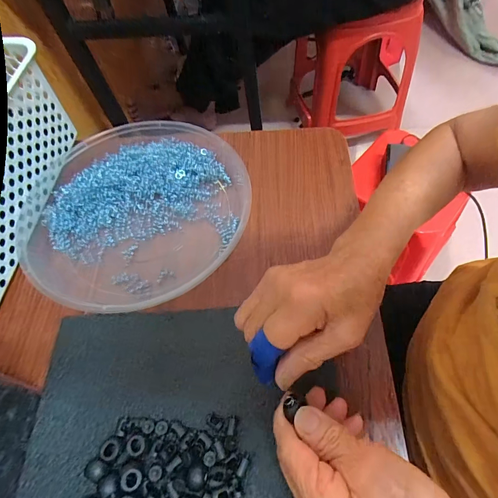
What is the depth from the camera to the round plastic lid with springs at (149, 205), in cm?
35.8
